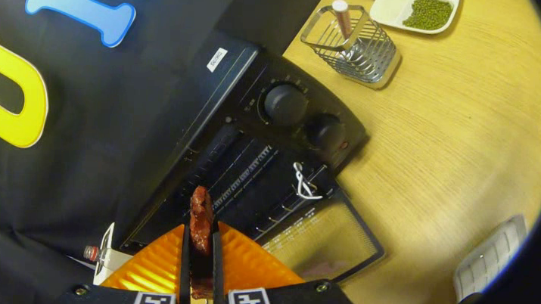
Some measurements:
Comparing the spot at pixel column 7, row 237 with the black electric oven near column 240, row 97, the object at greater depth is the spot at pixel column 7, row 237.
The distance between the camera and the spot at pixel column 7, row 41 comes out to 0.256 metres.
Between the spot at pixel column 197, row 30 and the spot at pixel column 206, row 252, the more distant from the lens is the spot at pixel column 197, row 30.
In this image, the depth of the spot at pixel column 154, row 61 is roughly 0.443 metres.
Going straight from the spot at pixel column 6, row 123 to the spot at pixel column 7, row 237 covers 0.551 metres.
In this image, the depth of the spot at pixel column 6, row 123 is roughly 0.353 metres.
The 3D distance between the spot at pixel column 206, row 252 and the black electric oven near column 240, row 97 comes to 0.138 metres.
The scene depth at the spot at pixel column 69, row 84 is 0.396 metres.
